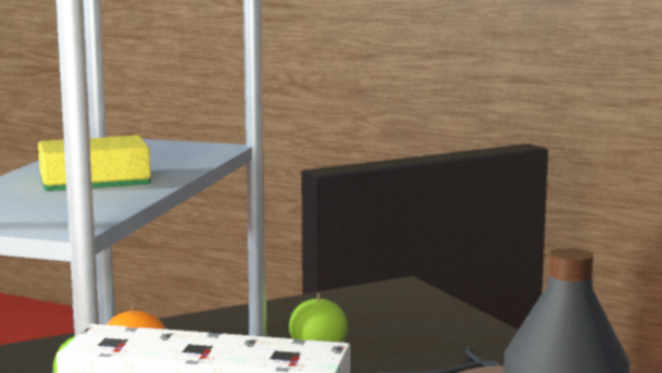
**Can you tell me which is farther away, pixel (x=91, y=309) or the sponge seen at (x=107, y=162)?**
The sponge seen at (x=107, y=162) is more distant.

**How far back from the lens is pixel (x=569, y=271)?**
Pixel (x=569, y=271) sits about 2.7 feet away.

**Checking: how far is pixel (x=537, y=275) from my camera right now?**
Maybe 8.8 feet.

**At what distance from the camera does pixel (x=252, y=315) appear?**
Roughly 4.7 feet.

